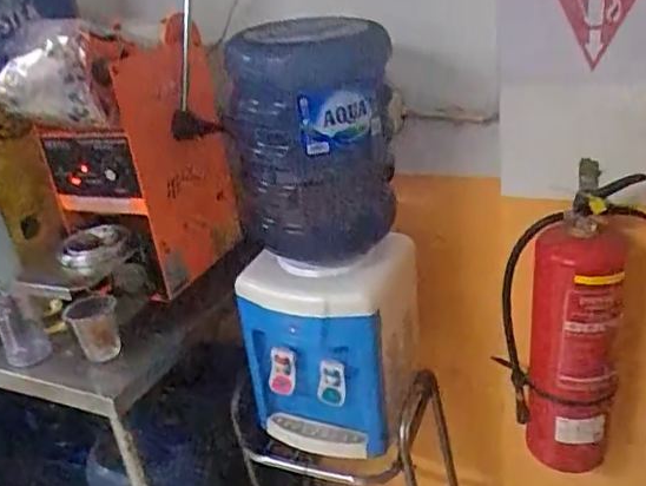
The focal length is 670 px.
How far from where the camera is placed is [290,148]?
3.744 feet

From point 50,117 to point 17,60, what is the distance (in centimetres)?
10.0

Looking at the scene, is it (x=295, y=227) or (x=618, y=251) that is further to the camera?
(x=295, y=227)

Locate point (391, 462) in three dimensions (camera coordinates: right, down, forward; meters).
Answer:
(0.130, 0.413, 1.260)

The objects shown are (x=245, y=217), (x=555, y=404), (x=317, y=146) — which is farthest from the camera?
(x=245, y=217)

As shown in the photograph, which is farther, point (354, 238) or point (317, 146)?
point (354, 238)

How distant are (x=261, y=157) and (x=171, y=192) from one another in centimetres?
27.3

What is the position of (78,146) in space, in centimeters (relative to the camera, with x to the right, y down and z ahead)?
(-42.9, -16.9, 117.6)

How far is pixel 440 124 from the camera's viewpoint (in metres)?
1.414

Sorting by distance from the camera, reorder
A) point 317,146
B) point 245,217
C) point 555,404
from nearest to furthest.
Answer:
point 317,146 < point 555,404 < point 245,217

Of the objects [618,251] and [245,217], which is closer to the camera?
[618,251]

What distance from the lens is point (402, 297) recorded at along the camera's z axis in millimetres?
1320

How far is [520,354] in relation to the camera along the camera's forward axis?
1.217 metres

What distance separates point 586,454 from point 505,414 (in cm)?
39.6

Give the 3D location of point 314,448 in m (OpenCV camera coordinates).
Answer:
(-0.017, 0.402, 1.310)

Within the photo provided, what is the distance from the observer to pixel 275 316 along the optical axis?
3.999 feet

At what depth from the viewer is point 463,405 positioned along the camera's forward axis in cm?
164.7

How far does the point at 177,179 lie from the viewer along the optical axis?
1383 mm

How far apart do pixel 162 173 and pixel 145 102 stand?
150 mm

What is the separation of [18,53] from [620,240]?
1.041 m

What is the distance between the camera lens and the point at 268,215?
4.264ft

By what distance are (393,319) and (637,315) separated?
460mm

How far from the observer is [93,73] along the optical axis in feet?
3.483
